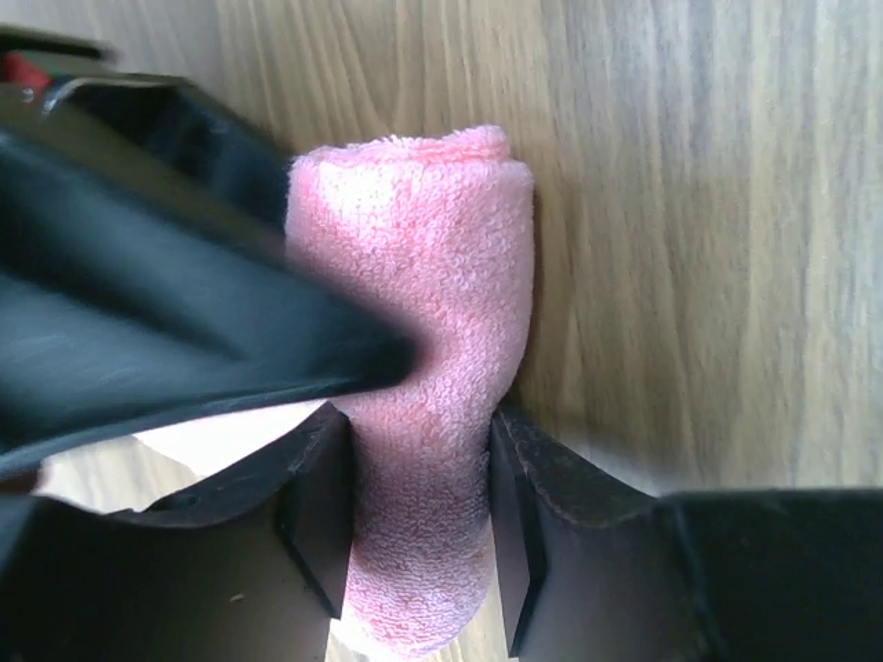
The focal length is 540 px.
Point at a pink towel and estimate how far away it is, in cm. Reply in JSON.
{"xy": [418, 224], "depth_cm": 11.0}
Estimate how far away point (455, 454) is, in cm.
12.6
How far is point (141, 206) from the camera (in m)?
0.086
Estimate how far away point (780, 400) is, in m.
0.113
